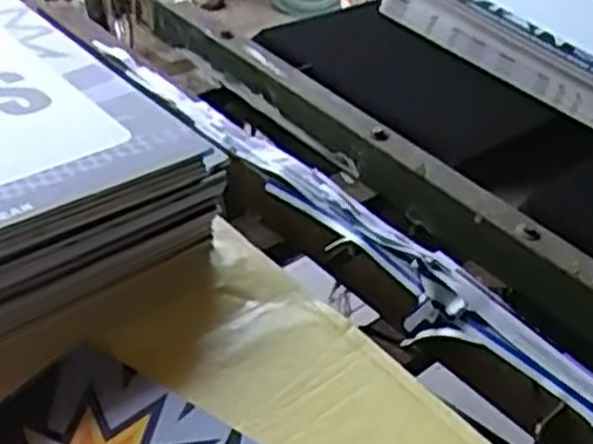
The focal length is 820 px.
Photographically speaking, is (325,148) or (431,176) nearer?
(431,176)

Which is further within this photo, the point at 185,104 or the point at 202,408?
the point at 185,104

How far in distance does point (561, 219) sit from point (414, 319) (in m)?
0.397

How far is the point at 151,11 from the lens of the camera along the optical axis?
1.183 meters

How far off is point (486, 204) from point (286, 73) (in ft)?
1.101

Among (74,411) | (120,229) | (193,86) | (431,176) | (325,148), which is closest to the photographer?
(74,411)

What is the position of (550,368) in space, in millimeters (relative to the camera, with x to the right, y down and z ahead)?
(204, 118, 646)

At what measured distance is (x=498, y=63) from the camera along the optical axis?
1.145 meters

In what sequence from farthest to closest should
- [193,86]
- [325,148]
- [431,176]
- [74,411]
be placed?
[193,86] > [325,148] > [431,176] > [74,411]

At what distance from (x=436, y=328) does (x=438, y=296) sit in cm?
2.7

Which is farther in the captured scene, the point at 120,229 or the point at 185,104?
the point at 185,104

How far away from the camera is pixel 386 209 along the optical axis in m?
0.919

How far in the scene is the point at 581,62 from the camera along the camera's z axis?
1061 millimetres

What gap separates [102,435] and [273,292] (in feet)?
0.690

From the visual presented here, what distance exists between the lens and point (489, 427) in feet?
2.494

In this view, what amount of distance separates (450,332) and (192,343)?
21.6 centimetres

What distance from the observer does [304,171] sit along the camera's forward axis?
83.0 centimetres

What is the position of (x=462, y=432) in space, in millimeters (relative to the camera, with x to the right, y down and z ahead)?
(133, 170, 653)

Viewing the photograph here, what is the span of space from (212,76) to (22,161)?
0.482m

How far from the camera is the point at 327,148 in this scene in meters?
0.967

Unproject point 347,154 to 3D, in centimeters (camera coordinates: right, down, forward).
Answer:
(5.9, -7.8, 94.7)

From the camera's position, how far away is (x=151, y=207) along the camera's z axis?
2.333 ft

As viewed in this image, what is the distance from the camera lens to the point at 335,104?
3.267 feet
